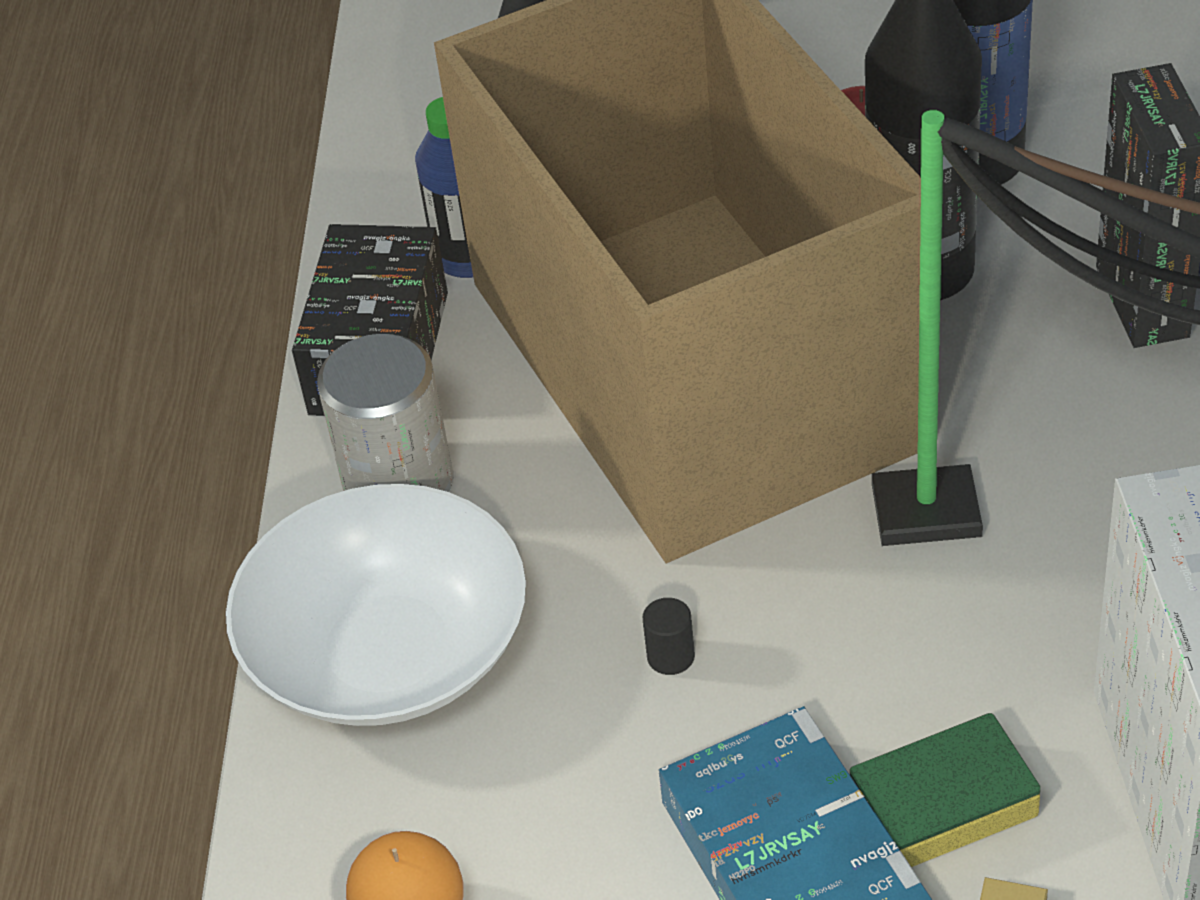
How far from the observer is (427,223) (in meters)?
1.79

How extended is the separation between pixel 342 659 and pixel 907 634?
13.90 inches

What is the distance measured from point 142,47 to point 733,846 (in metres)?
2.00

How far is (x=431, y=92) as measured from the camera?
1948 millimetres

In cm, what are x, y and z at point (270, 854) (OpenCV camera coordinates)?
(-19.5, 23.9, 148.4)

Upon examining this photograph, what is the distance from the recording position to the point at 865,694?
1526mm

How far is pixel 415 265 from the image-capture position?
1.72 metres

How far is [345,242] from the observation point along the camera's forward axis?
1743mm

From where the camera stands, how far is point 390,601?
160.2 cm

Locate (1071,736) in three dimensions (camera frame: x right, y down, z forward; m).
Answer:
(0.281, 0.171, 1.492)

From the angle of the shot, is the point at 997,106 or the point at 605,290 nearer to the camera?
the point at 605,290

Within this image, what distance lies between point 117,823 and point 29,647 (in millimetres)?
248

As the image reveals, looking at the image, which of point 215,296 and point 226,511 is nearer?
point 226,511

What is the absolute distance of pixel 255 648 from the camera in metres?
1.55

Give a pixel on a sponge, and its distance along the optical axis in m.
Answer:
(949,789), 1.439 m

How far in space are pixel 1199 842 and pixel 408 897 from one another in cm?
43.0

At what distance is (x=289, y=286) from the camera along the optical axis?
2847 mm

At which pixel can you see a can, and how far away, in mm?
(385, 414), 1571 mm

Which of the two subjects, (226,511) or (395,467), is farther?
(226,511)
